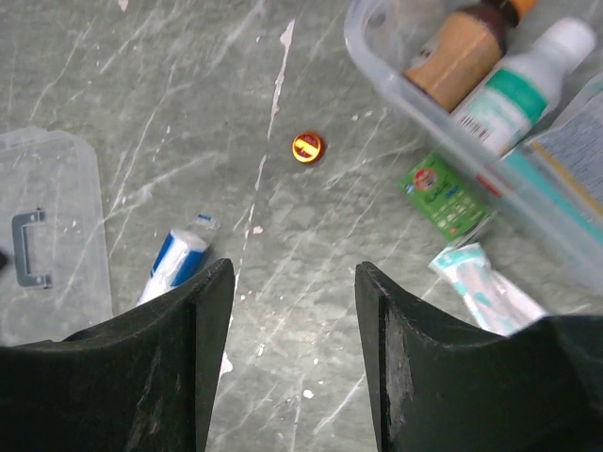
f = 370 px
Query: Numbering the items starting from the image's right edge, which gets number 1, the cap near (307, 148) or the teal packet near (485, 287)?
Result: the teal packet
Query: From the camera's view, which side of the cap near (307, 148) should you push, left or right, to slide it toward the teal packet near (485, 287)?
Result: left
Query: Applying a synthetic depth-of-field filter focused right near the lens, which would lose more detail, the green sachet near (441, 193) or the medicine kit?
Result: the green sachet
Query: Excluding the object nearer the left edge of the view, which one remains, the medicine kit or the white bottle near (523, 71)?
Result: the white bottle
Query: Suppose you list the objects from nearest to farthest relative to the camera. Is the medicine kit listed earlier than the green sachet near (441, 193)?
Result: yes
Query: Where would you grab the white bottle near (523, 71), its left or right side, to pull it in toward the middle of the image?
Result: left
